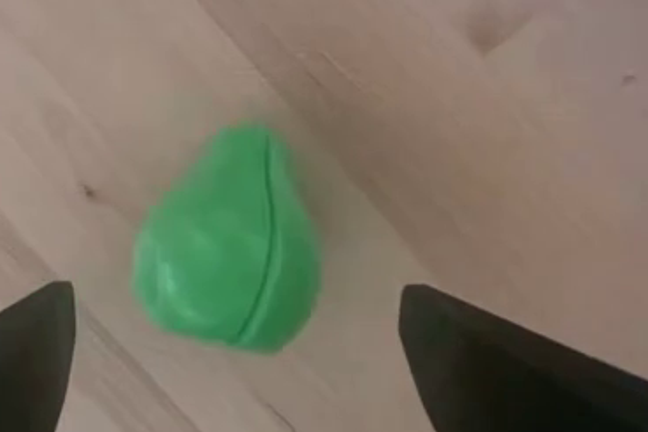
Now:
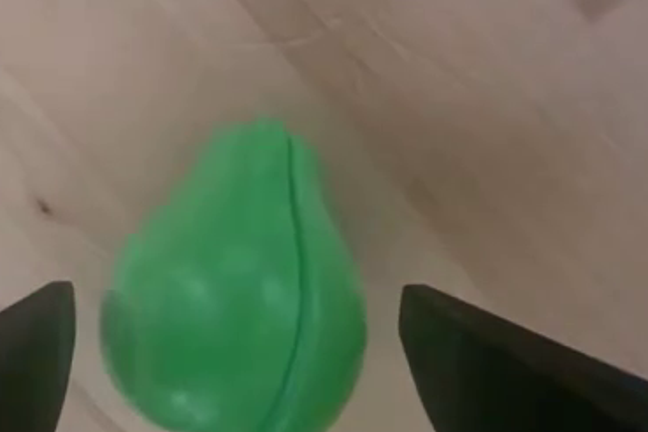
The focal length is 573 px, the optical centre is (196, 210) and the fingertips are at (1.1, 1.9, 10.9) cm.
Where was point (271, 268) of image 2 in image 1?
[250, 226]
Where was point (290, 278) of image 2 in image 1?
[264, 232]
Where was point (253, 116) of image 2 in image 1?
[242, 123]
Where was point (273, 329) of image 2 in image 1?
[249, 268]
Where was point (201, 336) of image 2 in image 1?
[201, 272]
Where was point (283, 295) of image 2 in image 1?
[258, 244]
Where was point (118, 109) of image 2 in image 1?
[146, 118]
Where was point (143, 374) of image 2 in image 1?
[161, 295]
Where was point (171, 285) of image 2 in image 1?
[182, 240]
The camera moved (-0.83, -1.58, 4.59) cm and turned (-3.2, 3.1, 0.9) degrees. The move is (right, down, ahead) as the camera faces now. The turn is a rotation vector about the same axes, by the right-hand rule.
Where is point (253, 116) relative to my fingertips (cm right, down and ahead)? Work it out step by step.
In image 1: (242, 123)
Lens distortion: small
Corrected for the turn = (242, 123) rotated by (3.2, -3.1, -0.9) degrees = (210, 90)
Shift in x = 210 - 253 = -43 px
Pixels from centre = 210 - 196 = 14 px
Depth = (focal length × move right - pixels from centre × move ahead) / shift = (573 × (-0.83) - 14 × 4.59) / (-43) = (-475.59 - 64.26) / (-43) = -539.85 / (-43) = 12.6 cm
Right of the camera = (x - centre x) × depth / focal length = (253 - 196) × 12.6 / 573 = 1.3 cm
Down from the camera = (y - centre y) × depth / focal length = (116 - 210) × 12.6 / 573 = -2.1 cm
Offset = (right, down, depth) - fingertips = (1.3, -2.1, 12.6) - (1.1, 1.9, 10.9) = (0.2, -4.0, 1.7) cm
Between the fingers? no
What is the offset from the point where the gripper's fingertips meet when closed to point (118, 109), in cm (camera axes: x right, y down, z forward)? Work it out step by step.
In image 1: (146, 118)
Lens distortion: small
Corrected for the turn = (146, 118) rotated by (3.2, -3.1, -0.9) degrees = (112, 85)
Shift in y = 85 - 109 = -24 px
Pixels from centre = 85 - 210 = -125 px
Depth = (focal length × move down - pixels from centre × move ahead) / shift = (573 × (-1.58) - (-125) × 4.59) / (-24) = (-905.34 - (-573.75)) / (-24) = -331.59 / (-24) = 13.8 cm
Right of the camera = (x - centre x) × depth / focal length = (118 - 196) × 13.8 / 573 = -1.9 cm
Down from the camera = (y - centre y) × depth / focal length = (109 - 210) × 13.8 / 573 = -2.4 cm
Offset = (right, down, depth) - fingertips = (-1.9, -2.4, 13.8) - (1.1, 1.9, 10.9) = (-3.0, -4.3, 2.9) cm
Between the fingers? no
